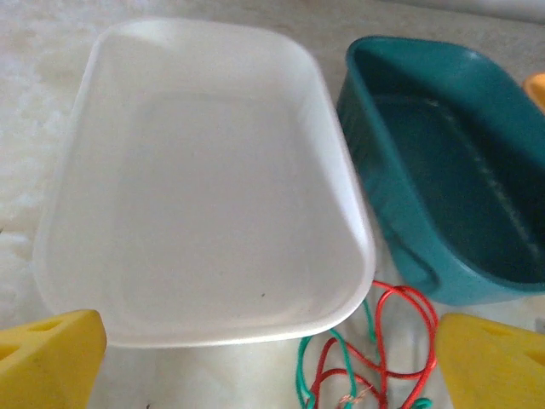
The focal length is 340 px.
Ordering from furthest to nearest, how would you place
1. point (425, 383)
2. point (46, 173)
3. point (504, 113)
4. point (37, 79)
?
point (504, 113) > point (37, 79) > point (46, 173) > point (425, 383)

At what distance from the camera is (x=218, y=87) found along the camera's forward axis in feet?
1.026

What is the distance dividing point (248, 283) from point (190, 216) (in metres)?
0.064

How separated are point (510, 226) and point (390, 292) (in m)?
0.150

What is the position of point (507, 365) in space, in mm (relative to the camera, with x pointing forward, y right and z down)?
(67, 49, 32)

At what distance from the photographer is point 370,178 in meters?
0.261

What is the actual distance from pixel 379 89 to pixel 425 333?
0.779ft

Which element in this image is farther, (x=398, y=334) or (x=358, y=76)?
(x=358, y=76)

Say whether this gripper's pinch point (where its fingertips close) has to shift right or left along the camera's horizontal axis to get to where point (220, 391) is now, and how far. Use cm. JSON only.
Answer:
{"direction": "left", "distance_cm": 2.7}

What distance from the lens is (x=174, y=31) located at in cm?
27.0

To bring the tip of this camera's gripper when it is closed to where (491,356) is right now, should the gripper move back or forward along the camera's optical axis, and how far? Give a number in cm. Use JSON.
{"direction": "back", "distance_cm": 2.2}

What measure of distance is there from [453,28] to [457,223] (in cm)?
37.8

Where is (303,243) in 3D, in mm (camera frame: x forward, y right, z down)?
(246, 27, 26)

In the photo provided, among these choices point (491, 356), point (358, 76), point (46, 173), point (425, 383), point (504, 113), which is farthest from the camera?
point (504, 113)

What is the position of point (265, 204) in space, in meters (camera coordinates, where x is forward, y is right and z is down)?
(0.257, -0.001, -0.002)

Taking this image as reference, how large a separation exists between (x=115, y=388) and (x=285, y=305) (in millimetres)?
107

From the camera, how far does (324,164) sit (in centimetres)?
24.0

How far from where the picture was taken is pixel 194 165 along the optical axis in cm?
26.5

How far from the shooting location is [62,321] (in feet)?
0.268

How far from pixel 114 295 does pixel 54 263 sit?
59mm

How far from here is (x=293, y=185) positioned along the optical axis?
0.890 feet

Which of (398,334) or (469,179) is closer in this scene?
(398,334)

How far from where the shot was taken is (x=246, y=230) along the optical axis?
9.55 inches

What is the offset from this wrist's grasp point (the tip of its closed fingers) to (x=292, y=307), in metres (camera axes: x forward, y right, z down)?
(0.124, 0.016, 0.031)

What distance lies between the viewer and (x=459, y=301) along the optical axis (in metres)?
0.219

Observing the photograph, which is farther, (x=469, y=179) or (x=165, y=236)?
(x=469, y=179)

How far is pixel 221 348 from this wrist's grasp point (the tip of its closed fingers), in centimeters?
11.7
